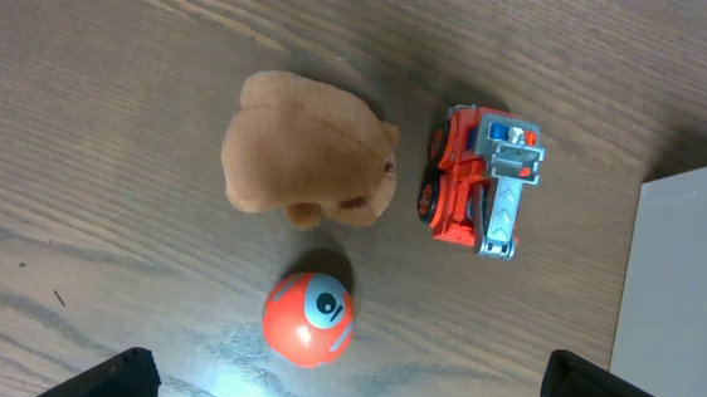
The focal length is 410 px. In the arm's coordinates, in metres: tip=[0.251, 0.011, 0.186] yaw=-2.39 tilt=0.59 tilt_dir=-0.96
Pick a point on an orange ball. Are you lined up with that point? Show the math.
Orange ball: pixel (310, 318)
Spot straight below the gripper: (318, 316)
Error right in the image ≈ -0.006 m
Error up in the image ≈ -0.002 m
Image right, in the arm's axes = (cos(yaw), sin(yaw)) = (cos(-2.39), sin(-2.39)) = (-0.731, -0.683)
Image up, in the arm's axes = (-sin(yaw), cos(yaw)) = (0.683, -0.731)
Move = error right × image right + error up × image up = -0.006 × (-0.731, -0.683) + (-0.002) × (0.683, -0.731) = (0.003, 0.006) m
Goal = tip + move = (0.251, 0.011) + (0.003, 0.006) = (0.254, 0.017) m
Length of the move = √(0.003² + 0.006²) = 0.007 m
Lined up (within 0.02 m)? 0.007 < 0.02, so yes
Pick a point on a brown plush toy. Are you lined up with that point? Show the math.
Brown plush toy: pixel (310, 163)
Spot straight below the gripper: (318, 316)
Error right in the image ≈ -0.007 m
Error up in the image ≈ 0.080 m
Image right, in the arm's axes = (cos(yaw), sin(yaw)) = (cos(-2.39), sin(-2.39)) = (-0.731, -0.683)
Image up, in the arm's axes = (-sin(yaw), cos(yaw)) = (0.683, -0.731)
Move = error right × image right + error up × image up = -0.007 × (-0.731, -0.683) + 0.080 × (0.683, -0.731) = (0.060, -0.054) m
Goal = tip + move = (0.251, 0.011) + (0.060, -0.054) = (0.311, -0.043) m
Length of the move = √(0.060² + (-0.054)²) = 0.081 m
Lined up (within 0.02 m)? 0.081 ≥ 0.02, so no
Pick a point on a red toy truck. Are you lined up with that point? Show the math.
Red toy truck: pixel (479, 180)
Spot straight below the gripper: (318, 316)
Error right in the image ≈ 0.094 m
Error up in the image ≈ 0.080 m
Image right, in the arm's axes = (cos(yaw), sin(yaw)) = (cos(-2.39), sin(-2.39)) = (-0.731, -0.683)
Image up, in the arm's axes = (-sin(yaw), cos(yaw)) = (0.683, -0.731)
Move = error right × image right + error up × image up = 0.094 × (-0.731, -0.683) + 0.080 × (0.683, -0.731) = (-0.014, -0.123) m
Goal = tip + move = (0.251, 0.011) + (-0.014, -0.123) = (0.237, -0.112) m
Length of the move = √((-0.014)² + (-0.123)²) = 0.124 m
Lined up (within 0.02 m)? 0.124 ≥ 0.02, so no
